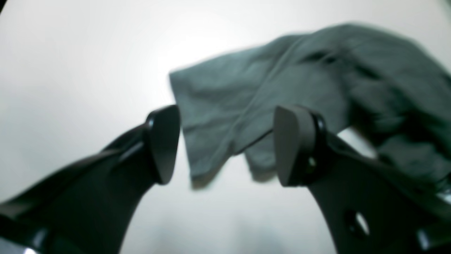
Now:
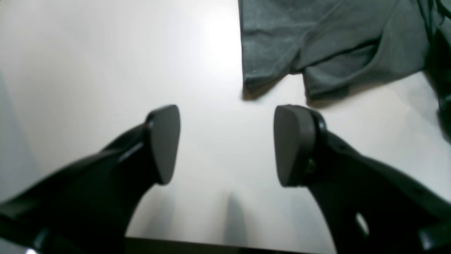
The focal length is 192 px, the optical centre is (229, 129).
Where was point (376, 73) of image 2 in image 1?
hidden
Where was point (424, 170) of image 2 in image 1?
hidden
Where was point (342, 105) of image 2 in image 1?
hidden
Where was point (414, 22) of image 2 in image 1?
[330, 86]
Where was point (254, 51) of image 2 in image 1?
[196, 143]
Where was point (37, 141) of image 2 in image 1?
out of view
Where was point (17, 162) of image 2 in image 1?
out of view
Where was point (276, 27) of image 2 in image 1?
[210, 120]
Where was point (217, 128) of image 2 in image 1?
[173, 224]
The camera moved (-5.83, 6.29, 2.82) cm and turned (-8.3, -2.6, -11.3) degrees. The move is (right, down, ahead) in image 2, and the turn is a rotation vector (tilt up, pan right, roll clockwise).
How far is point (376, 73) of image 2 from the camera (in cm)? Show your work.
Same point in image 1: hidden, so can't triangulate
Estimated depth ≈ 20.3 cm
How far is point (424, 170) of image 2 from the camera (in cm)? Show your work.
Same point in image 1: hidden, so can't triangulate
Estimated depth ≈ 21.9 cm
